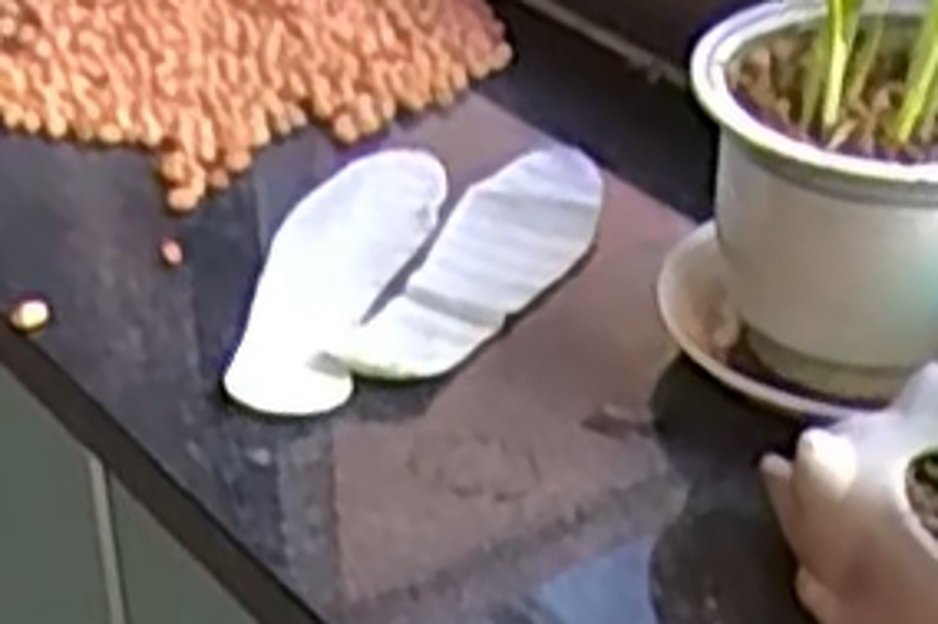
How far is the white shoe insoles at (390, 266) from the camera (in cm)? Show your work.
Edge pixels: (247, 411), (562, 145)
Physical span ~ 18.8 cm
Span in pixels = sqrt((562 - 247)**2 + (411 - 145)**2) = 412 px
Focal length ~ 1930 px
Distance = focal length * physical span / span in pixels = 1930 * 18.8 / 412 = 88.1 cm
